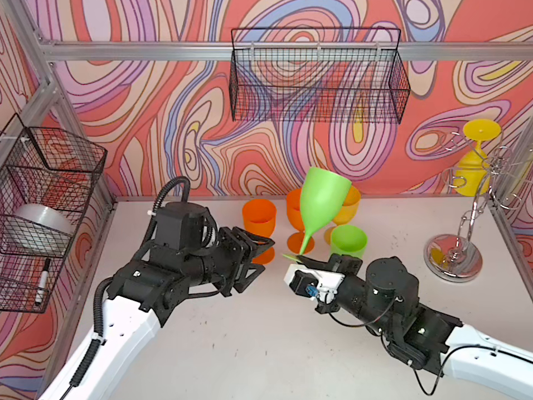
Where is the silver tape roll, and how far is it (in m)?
(33, 228), 0.710 m
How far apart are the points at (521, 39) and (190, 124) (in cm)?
82.3
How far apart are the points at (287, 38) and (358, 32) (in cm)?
16.2
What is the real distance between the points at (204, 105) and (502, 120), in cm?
78.9
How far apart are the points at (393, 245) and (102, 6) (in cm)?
89.3
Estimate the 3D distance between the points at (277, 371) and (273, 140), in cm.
61.3
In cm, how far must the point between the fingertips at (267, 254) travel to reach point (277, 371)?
30.7
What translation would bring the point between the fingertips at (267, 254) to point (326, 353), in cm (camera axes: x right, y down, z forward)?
12.5, 23.2, 18.8
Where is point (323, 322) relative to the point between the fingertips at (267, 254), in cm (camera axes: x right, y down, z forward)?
12.4, 17.6, 25.4
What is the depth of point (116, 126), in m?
1.08
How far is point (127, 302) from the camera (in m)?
0.50
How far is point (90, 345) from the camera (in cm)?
45.4
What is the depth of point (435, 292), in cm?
104.6
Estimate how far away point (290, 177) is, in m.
1.23
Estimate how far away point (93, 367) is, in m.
0.44
